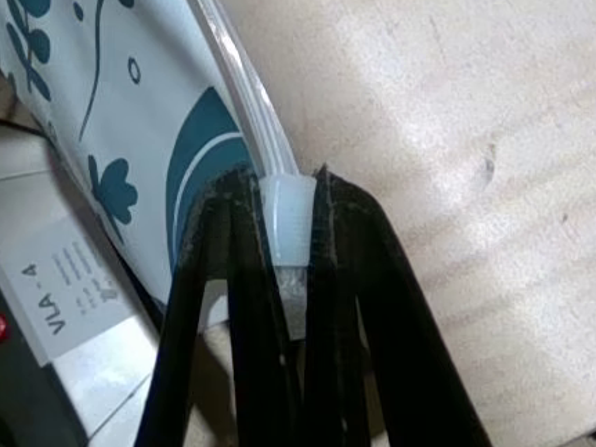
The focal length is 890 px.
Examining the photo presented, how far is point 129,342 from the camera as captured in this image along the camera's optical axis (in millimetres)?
730

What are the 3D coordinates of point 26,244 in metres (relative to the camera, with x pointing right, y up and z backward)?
(-0.230, -0.017, -0.738)

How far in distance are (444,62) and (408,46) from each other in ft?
0.034

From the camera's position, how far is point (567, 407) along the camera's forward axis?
22.6 centimetres

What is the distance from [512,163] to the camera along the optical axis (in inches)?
9.15

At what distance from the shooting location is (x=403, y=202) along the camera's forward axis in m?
0.232

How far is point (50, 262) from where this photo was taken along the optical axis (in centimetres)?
73.6

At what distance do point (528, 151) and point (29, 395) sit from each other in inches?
23.11

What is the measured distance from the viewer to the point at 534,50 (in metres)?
0.237

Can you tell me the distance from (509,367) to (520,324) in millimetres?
11

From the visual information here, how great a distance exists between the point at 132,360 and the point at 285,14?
0.534m

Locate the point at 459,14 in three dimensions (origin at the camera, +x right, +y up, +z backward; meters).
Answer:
(0.042, 0.055, -0.238)

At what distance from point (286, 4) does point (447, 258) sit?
3.13 inches

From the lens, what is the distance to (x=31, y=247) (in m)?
0.738

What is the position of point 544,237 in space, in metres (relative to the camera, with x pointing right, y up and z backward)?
(0.062, -0.003, -0.230)

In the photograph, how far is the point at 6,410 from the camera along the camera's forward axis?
72.1 centimetres

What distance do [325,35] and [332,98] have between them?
1.7 cm

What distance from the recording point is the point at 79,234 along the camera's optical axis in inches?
29.06
